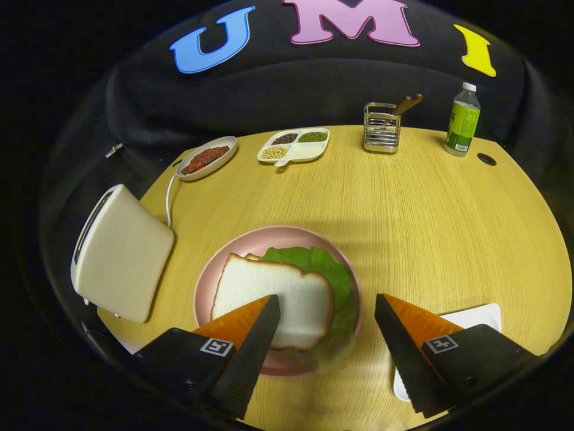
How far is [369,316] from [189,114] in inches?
32.78

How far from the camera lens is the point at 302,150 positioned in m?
0.400

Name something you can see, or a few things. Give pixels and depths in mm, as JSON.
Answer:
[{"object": "wooden table", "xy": [431, 203], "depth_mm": 233}, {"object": "leafy greens", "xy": [330, 269], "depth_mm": 192}, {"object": "bread slice", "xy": [299, 301], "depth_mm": 169}]

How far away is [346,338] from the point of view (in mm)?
139

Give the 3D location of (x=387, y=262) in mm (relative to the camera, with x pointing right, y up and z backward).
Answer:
(116, -64, -202)

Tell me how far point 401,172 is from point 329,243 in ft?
0.714

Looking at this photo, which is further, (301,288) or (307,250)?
(307,250)

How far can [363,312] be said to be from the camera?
173 millimetres

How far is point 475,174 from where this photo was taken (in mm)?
242

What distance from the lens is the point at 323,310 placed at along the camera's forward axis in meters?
0.159

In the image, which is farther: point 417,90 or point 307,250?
point 417,90

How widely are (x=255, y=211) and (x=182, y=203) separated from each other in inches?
8.70

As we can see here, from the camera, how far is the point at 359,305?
0.155 meters

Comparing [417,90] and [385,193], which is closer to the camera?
[385,193]

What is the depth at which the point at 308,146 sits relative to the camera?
0.404 m

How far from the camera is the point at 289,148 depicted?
1.384ft

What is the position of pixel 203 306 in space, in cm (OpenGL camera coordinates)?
(-10.3, -11.6, -19.0)

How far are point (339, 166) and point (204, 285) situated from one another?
31.6cm
